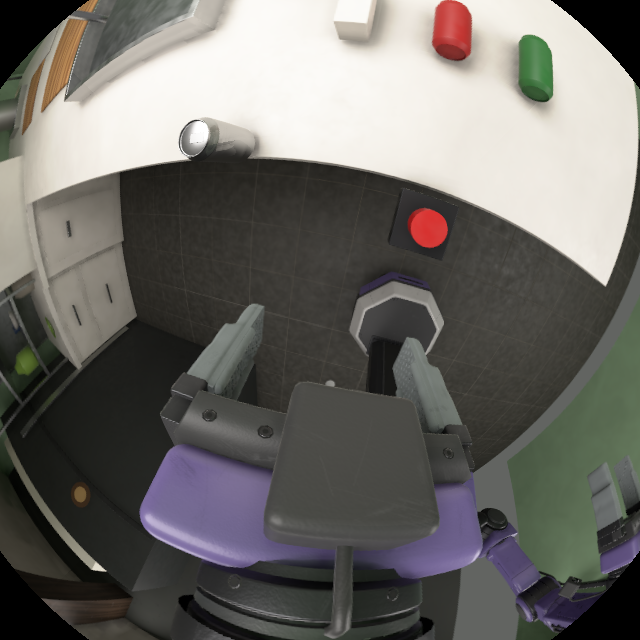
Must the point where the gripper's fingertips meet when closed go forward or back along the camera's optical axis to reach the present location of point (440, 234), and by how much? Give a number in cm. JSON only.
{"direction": "forward", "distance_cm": 12.0}

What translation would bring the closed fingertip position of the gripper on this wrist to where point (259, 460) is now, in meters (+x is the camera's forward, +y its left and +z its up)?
(-0.103, 0.025, -0.025)

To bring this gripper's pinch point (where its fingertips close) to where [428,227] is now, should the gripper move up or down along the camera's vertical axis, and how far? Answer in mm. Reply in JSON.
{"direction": "up", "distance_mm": 136}

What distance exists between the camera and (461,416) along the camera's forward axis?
1.766 m

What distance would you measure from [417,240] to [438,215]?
0.046 metres

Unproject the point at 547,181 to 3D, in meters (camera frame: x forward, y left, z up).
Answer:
(0.221, -0.390, 0.238)

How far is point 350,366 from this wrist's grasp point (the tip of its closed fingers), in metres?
1.600

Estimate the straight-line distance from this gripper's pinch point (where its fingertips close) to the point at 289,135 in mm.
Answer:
344

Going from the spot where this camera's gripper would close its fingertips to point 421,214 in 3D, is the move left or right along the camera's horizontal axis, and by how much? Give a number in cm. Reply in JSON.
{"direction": "right", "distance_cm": 12.4}

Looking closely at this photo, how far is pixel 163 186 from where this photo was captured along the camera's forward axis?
1.252m

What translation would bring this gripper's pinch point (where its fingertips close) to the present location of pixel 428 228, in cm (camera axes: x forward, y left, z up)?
(12.0, -13.6, 13.4)

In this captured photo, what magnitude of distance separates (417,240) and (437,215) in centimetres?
4.5

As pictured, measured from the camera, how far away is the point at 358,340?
127.2 centimetres

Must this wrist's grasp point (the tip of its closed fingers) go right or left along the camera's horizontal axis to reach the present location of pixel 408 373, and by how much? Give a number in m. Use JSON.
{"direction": "right", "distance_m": 0.044}

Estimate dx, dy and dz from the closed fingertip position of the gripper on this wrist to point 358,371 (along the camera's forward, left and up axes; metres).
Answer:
(1.561, -0.277, -0.369)

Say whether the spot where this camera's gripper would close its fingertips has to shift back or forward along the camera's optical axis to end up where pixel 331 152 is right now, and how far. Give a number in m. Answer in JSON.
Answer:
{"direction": "forward", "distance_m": 0.147}

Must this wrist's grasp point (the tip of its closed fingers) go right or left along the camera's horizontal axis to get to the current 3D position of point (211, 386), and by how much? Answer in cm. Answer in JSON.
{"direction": "left", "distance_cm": 5.1}

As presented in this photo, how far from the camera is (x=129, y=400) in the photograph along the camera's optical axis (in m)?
1.318

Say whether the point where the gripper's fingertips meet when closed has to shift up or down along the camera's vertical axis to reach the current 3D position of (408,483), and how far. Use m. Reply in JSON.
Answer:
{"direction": "down", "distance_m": 0.017}

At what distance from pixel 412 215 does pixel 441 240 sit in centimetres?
5.3
